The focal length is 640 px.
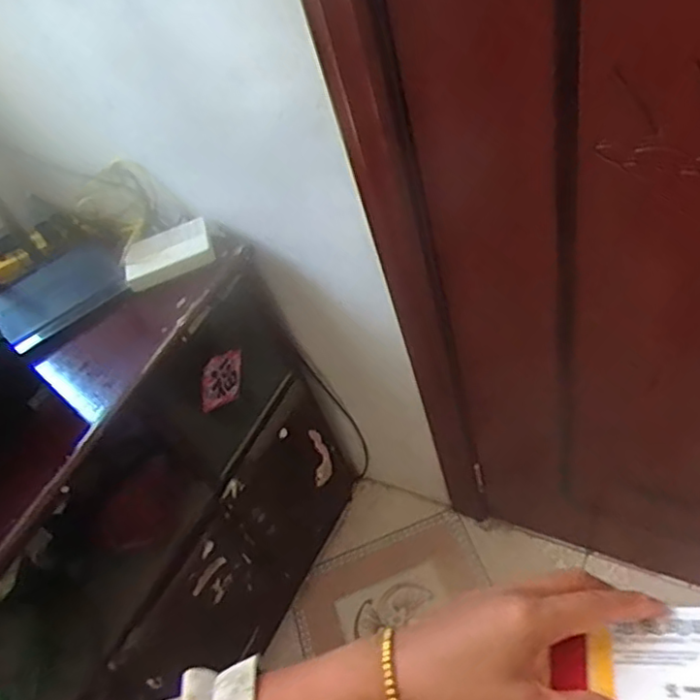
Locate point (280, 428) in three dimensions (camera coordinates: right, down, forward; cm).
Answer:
(-12.6, 14.2, 117.3)

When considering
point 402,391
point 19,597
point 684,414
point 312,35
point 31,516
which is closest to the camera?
point 312,35

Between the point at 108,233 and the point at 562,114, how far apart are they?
0.748 meters

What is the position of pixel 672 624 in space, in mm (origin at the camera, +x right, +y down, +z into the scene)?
(185, 158, 370)

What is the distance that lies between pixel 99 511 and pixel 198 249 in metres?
0.459

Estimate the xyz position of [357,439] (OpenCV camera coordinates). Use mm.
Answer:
(16, 199, 1431)

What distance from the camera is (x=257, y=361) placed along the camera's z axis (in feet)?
3.778

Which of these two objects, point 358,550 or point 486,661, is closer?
point 486,661

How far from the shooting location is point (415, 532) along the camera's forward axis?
4.870ft

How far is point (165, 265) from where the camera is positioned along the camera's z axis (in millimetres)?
970

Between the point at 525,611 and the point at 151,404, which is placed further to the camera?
the point at 151,404

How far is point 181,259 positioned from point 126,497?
40.6 cm

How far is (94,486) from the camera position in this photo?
1049mm

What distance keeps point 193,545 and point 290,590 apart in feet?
1.433

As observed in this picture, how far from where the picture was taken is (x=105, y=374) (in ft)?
2.885

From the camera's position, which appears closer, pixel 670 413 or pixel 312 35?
pixel 312 35

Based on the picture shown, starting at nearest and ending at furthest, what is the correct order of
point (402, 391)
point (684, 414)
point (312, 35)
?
point (312, 35), point (684, 414), point (402, 391)

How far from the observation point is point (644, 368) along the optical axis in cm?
88.3

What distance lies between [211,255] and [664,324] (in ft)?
2.111

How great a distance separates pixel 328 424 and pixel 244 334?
34.9 centimetres

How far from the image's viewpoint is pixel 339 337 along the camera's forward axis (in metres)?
1.224

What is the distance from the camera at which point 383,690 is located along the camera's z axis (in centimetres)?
35.0

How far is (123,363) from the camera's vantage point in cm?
88.8
